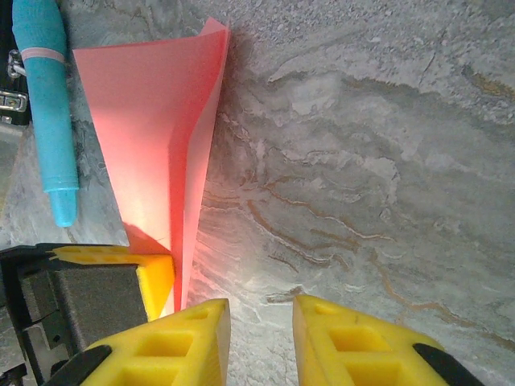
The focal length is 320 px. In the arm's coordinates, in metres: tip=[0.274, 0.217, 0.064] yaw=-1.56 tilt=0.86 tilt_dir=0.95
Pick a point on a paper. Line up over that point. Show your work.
Paper: at (149, 176)
Where the gripper would land: (343, 279)
Error right in the picture ≈ -0.099 m
Error up in the picture ≈ 0.048 m
Picture right, in the arm's axes = (cos(yaw), sin(yaw)) = (cos(-1.56), sin(-1.56)) = (0.011, -1.000)
Picture up, in the arm's axes = (-sin(yaw), cos(yaw)) = (1.000, 0.011)
Move = error right × picture right + error up × picture up = -0.099 × (0.011, -1.000) + 0.048 × (1.000, 0.011) = (0.047, 0.100) m
Goal = tip + move = (0.274, 0.217) + (0.047, 0.100) = (0.321, 0.317) m
Length of the move = √(0.047² + 0.100²) = 0.110 m
Already lined up (within 0.02 m)? 0.110 ≥ 0.02, so no
